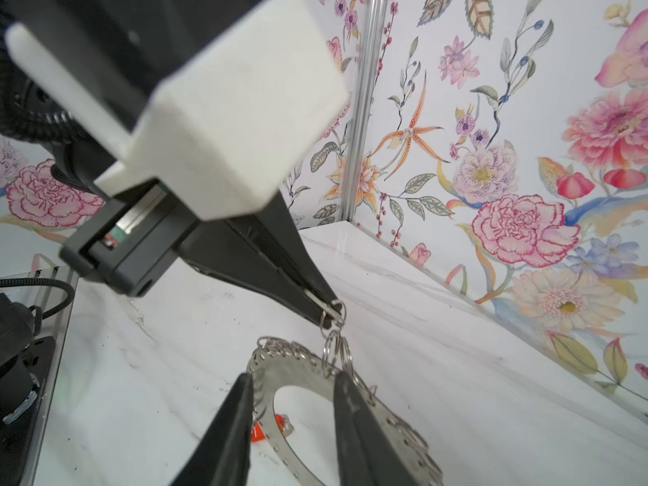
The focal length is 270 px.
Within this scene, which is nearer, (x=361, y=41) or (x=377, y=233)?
(x=361, y=41)

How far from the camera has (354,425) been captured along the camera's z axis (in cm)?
7.2

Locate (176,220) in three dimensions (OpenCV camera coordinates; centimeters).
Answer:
(-5.5, -0.8, 9.4)

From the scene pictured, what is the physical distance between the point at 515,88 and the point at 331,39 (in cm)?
41.2

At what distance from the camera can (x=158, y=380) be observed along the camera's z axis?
36.6 centimetres

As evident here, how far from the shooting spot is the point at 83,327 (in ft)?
1.352

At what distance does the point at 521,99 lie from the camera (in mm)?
519

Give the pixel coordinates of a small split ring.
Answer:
(335, 309)

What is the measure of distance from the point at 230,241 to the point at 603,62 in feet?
1.976

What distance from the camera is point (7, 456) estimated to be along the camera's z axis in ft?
0.862

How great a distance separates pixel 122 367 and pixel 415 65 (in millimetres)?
809

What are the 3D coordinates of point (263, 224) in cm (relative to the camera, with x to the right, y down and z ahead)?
(-2.6, -0.7, 11.3)

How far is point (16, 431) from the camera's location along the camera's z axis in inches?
11.05

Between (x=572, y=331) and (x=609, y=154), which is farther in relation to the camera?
(x=572, y=331)

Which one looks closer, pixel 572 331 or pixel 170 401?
pixel 170 401

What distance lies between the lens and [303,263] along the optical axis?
4.89 inches

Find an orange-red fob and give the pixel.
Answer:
(258, 433)

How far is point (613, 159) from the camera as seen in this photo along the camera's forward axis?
1.487ft

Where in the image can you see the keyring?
[293, 365]

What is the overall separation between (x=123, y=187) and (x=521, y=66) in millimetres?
650
